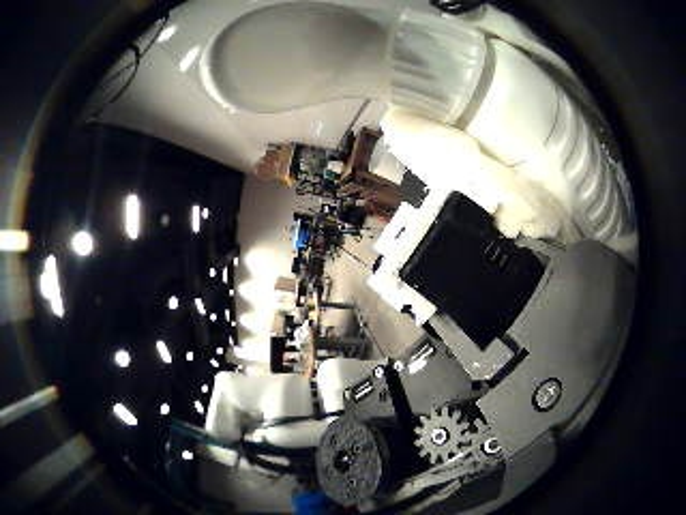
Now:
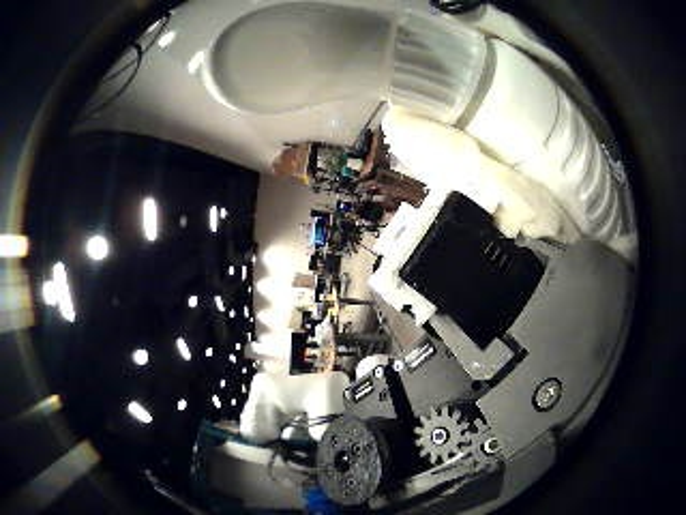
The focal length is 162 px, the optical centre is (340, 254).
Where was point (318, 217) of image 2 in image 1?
[301, 220]
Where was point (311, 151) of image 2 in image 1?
[295, 152]
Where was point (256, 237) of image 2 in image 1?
[238, 239]
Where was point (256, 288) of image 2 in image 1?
[238, 291]
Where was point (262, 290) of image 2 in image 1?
[244, 293]
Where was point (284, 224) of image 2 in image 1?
[266, 226]
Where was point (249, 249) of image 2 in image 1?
[231, 251]
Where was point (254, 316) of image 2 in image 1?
[235, 320]
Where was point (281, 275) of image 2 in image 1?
[263, 278]
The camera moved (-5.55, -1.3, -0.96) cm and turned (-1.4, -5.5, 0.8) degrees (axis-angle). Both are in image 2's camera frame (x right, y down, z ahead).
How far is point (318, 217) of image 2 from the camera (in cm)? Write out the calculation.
In image 1: (301, 220)
Lens distortion: small
Without the rotation = (301, 220) rotated by (1.4, 5.5, -0.8) degrees = (316, 217)
Parallax in x = 316 − 318 = -2 px, too small to triangulate
Estimated depth ≈ 494.7 cm
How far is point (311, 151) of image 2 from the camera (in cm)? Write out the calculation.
In image 1: (295, 152)
Lens distortion: too large to triangulate
Estimated depth ≈ 193.9 cm
